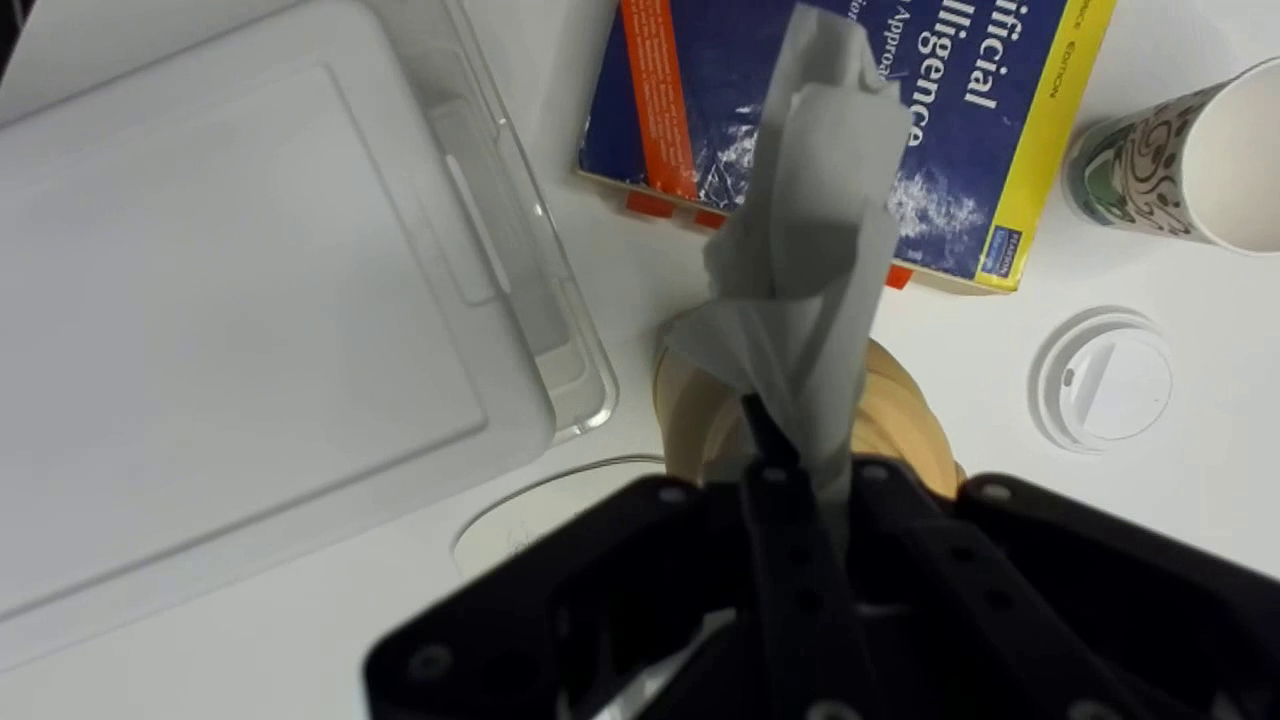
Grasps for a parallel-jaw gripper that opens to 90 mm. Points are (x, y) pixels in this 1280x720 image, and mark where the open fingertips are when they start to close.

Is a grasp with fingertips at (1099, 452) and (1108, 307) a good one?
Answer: Yes

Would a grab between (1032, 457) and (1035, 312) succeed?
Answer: No

